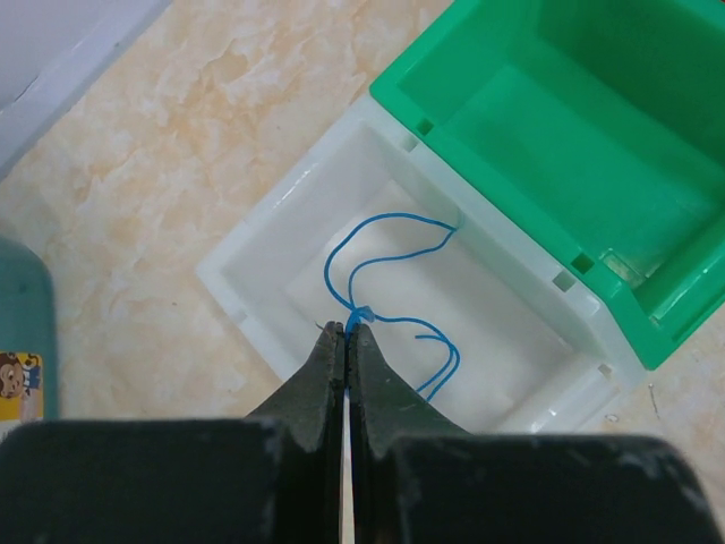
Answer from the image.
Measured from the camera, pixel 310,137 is 32.1 centimeters away.
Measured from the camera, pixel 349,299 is 29.4 centimeters away.
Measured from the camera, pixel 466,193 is 21.2 centimeters away.
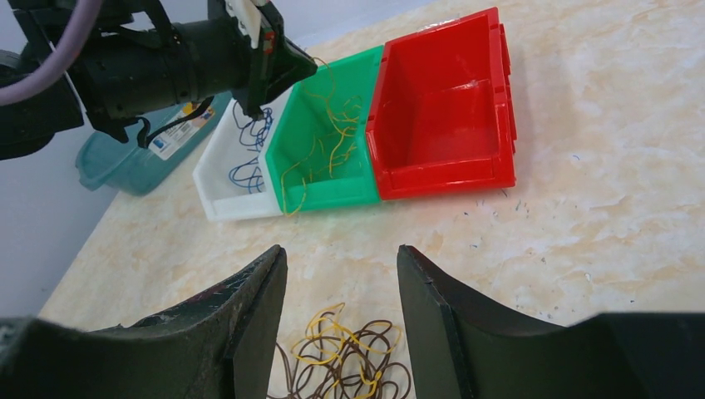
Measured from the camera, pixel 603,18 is 37.9 centimeters away.
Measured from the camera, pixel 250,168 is 49.3 centimeters away.
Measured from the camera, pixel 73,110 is 22.6 centimeters away.
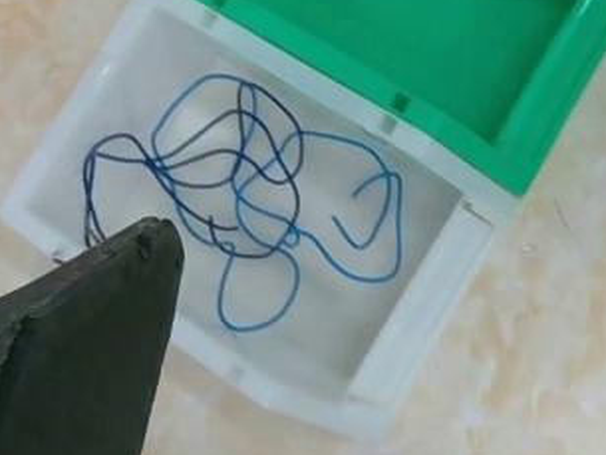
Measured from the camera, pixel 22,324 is 10.2 centimeters away.
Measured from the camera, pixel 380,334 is 36.2 centimeters away.
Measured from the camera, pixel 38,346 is 10.3 centimeters away.
